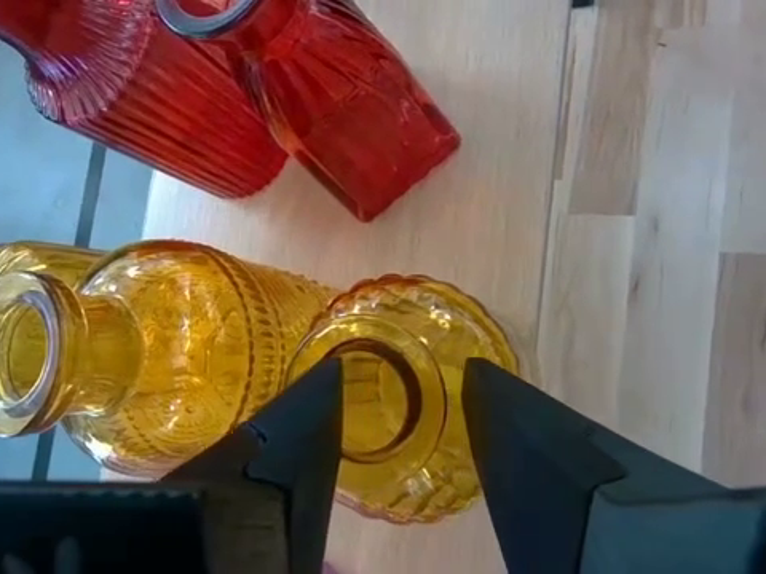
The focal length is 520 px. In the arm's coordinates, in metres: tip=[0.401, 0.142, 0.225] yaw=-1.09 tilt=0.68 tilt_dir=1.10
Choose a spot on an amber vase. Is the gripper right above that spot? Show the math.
Amber vase: at (399, 391)
Spot straight below the gripper: (411, 382)
Gap right in the picture: about 0.000 m
Gap up in the picture: about -0.002 m
Picture right, in the arm's axes = (cos(yaw), sin(yaw)) = (cos(-1.09), sin(-1.09)) = (0.462, -0.887)
Picture up, in the arm's axes = (-sin(yaw), cos(yaw)) = (0.887, 0.462)
Move = gap right * picture right + gap up * picture up = 0.000 * (0.462, -0.887) + (-0.002) * (0.887, 0.462) = (-0.002, -0.001) m
New position = tip + move = (0.401, 0.142) + (-0.002, -0.001) = (0.399, 0.141) m
Length of the move = sqrt((-0.002)^2 + (-0.001)^2) = 0.002 m
Lined up (within 0.02 m)? 0.002 < 0.02, so yes
